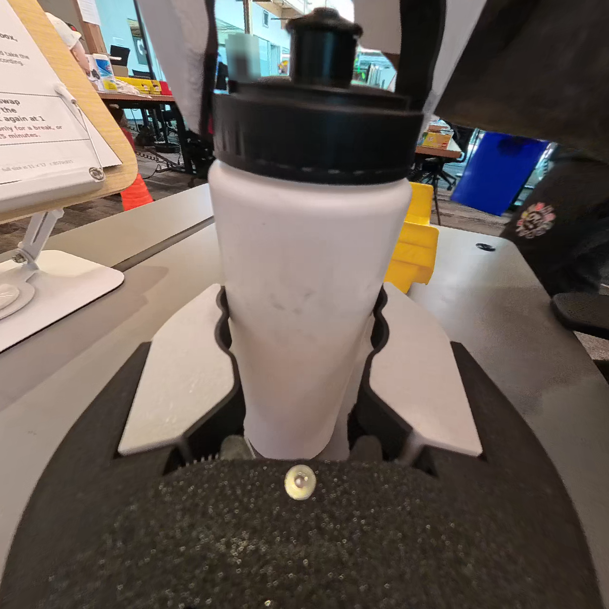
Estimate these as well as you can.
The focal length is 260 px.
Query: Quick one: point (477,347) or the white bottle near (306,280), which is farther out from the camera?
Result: point (477,347)
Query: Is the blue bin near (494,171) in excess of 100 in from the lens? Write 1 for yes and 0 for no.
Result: 0
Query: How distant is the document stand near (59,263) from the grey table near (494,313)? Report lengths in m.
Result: 0.587 m
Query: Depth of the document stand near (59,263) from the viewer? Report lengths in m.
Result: 0.346 m
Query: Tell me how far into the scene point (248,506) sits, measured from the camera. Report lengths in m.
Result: 0.046 m
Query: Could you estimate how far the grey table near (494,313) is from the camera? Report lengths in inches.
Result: 13.3 in
